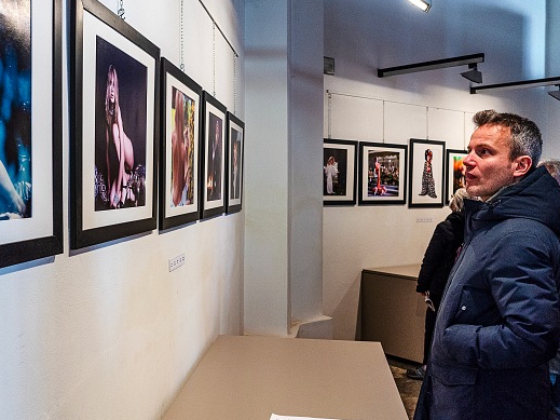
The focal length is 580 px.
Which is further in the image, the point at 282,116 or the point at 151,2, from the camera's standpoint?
the point at 282,116

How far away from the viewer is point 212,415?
89.1 inches

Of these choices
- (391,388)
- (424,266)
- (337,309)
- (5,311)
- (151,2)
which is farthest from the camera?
(337,309)

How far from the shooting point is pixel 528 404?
211cm

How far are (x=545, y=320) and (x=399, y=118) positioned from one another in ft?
16.2

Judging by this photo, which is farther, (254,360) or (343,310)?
(343,310)

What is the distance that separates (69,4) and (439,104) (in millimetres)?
6412

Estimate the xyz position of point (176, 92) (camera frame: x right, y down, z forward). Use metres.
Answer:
(-0.41, -0.47, 2.30)

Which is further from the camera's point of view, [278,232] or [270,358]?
[278,232]

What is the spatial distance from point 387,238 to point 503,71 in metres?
3.12

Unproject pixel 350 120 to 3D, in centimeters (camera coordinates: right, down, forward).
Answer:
(73, -94, 620)

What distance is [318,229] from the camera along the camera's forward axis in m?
5.28

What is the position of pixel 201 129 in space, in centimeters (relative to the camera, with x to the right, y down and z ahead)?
(-38, -39, 280)

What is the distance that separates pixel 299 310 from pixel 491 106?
440 centimetres

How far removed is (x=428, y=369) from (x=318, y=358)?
962mm

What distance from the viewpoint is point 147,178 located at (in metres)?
1.94

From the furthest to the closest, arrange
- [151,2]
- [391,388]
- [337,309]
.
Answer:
[337,309] → [391,388] → [151,2]

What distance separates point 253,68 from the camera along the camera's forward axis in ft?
14.8

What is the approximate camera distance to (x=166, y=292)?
89.7 inches

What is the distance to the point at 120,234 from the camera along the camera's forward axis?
1651 millimetres

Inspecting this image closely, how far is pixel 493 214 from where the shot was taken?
2.15 meters

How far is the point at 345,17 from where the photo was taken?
6141mm

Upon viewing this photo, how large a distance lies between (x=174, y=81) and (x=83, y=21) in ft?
2.96
